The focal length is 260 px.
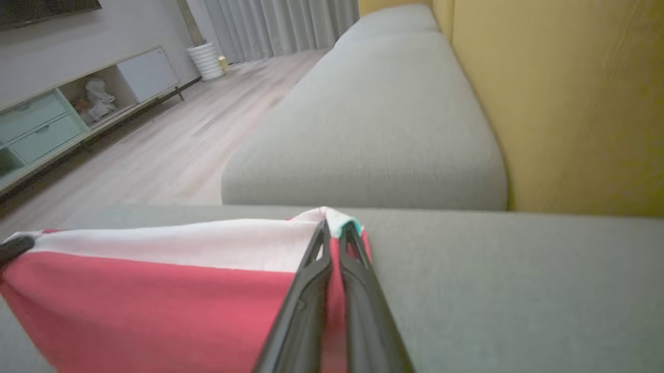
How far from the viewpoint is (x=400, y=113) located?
0.518 m

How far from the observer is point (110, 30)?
7.101 ft

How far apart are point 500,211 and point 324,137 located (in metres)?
0.340

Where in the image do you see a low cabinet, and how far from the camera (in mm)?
(63, 119), 1621 mm

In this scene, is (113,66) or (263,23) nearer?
(113,66)

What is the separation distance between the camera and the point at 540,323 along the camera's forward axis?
0.584ft

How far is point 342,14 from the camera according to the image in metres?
2.989

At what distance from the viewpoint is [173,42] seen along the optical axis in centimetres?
275.9

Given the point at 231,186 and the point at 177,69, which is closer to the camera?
the point at 231,186

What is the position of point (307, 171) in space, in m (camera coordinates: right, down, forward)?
(-0.045, -0.065, 0.470)

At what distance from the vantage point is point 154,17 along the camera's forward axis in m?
2.538

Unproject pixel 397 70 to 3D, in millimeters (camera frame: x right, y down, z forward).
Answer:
(185, -392, 725)

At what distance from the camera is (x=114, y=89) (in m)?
2.071

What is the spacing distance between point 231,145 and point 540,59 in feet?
4.715

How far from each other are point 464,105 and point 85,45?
2.977 metres

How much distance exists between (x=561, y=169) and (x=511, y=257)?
19.7cm

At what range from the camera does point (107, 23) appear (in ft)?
7.024

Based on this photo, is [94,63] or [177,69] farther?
[177,69]
